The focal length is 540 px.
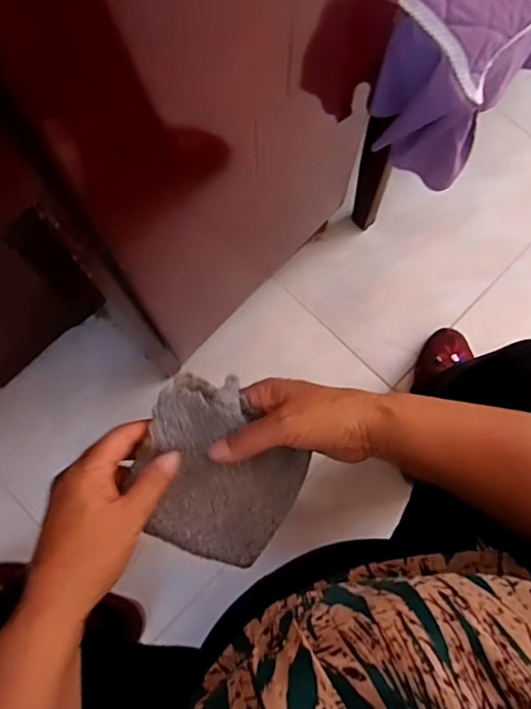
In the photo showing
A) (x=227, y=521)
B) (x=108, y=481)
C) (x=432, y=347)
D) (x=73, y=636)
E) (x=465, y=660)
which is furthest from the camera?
(x=432, y=347)

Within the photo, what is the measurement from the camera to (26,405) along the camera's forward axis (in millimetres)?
795

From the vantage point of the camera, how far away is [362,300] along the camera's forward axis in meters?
0.834

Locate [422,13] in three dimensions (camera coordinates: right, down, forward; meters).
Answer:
(0.137, -0.296, 0.466)

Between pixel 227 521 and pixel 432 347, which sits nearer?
pixel 227 521

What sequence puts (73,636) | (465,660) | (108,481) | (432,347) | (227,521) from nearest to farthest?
(465,660) → (73,636) → (108,481) → (227,521) → (432,347)

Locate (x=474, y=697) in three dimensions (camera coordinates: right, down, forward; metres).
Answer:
(0.088, 0.144, 0.224)

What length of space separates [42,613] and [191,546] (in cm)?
11.2

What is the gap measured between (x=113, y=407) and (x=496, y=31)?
64.4 cm

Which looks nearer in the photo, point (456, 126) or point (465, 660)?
point (465, 660)

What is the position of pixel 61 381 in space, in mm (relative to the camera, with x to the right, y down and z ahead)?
(-305, 40, 801)

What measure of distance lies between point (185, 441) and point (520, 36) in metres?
0.538

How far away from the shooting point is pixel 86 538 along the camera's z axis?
1.088ft

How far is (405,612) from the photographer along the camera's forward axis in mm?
270

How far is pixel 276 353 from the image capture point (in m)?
0.808

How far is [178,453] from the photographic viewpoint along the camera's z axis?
0.394 m

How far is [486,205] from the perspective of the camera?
0.861 metres

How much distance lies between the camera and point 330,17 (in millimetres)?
543

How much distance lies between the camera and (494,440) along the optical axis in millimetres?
347

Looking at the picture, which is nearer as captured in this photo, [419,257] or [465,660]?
[465,660]

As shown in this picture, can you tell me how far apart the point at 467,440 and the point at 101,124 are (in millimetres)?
624

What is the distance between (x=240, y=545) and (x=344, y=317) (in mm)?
489

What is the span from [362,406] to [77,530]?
200 mm
